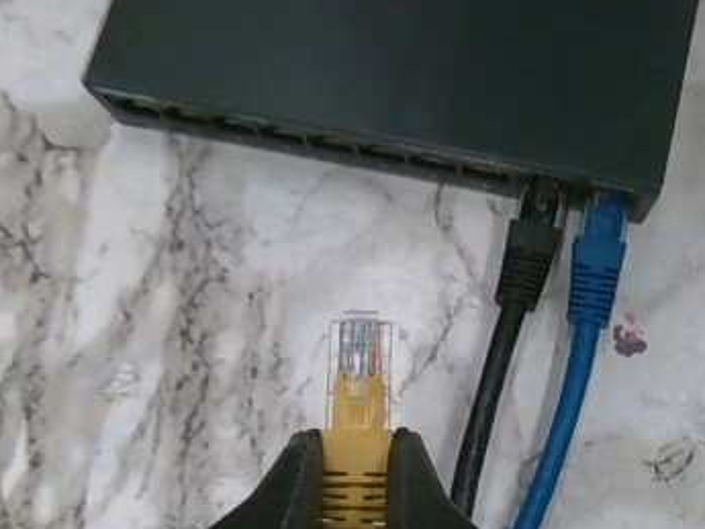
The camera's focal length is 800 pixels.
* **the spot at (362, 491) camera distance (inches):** 5.3
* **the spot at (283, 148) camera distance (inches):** 9.3
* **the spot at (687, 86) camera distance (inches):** 9.1
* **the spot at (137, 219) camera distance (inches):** 9.6
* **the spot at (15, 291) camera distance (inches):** 9.5
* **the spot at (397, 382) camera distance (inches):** 8.5
